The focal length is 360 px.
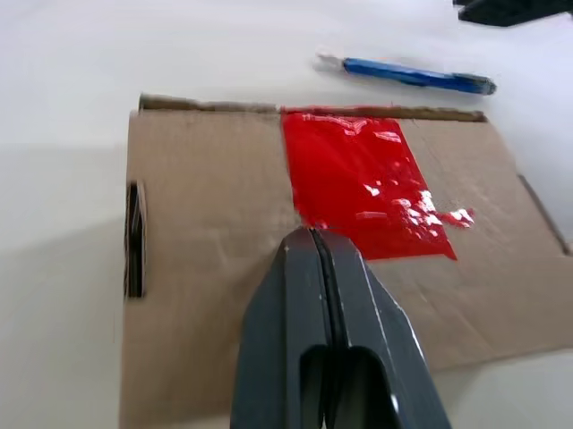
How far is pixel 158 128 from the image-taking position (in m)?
0.115

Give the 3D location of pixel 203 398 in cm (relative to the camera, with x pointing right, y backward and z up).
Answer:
(-1.9, -7.8, -4.1)

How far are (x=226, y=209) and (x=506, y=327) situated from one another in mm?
88

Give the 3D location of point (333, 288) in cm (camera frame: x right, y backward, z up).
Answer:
(0.9, -6.8, -1.4)

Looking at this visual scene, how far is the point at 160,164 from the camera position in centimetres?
10.8

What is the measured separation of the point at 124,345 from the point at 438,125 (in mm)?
133

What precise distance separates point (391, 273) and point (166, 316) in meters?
0.063

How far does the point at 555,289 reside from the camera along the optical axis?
109mm

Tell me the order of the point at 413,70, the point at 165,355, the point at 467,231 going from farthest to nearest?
the point at 413,70 → the point at 467,231 → the point at 165,355

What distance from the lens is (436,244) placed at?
112 mm

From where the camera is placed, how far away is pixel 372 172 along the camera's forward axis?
0.121 metres

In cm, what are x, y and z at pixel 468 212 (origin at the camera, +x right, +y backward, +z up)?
(6.2, -12.0, 0.1)

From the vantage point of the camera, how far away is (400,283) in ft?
0.335

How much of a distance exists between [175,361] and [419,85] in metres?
0.237

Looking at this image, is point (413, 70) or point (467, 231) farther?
point (413, 70)

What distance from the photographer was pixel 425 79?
24.1cm

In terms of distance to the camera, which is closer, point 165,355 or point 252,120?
point 165,355

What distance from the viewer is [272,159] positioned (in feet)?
0.381

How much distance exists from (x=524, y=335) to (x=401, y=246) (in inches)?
1.66

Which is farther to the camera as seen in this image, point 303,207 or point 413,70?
point 413,70

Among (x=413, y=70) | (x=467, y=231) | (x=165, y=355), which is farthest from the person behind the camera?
(x=413, y=70)

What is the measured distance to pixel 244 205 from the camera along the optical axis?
0.106 m
